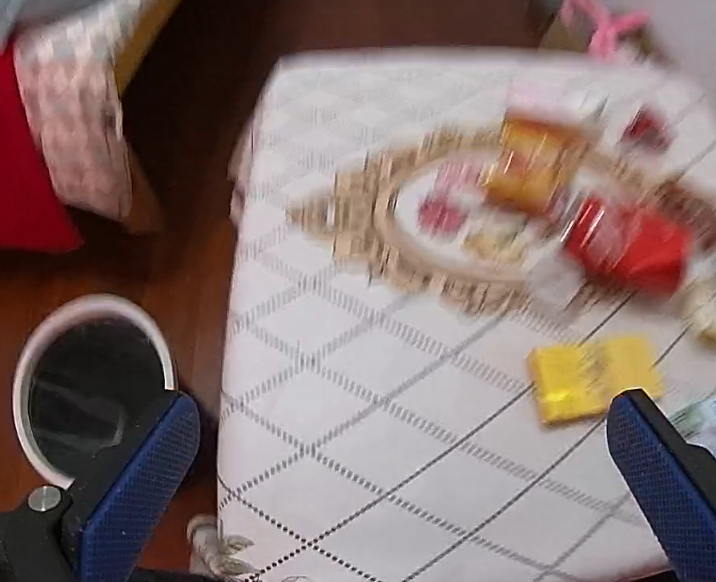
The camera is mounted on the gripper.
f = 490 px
yellow packet position in the image ... (596, 367)
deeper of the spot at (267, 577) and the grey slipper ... Can't see any grey slipper
the white-rimmed bin depth value ... 26.1 inches
the orange snack wrapper at pixel (532, 163) distance from lens ... 16.5 inches
the spot at (571, 45) camera distance ... 39.4 inches
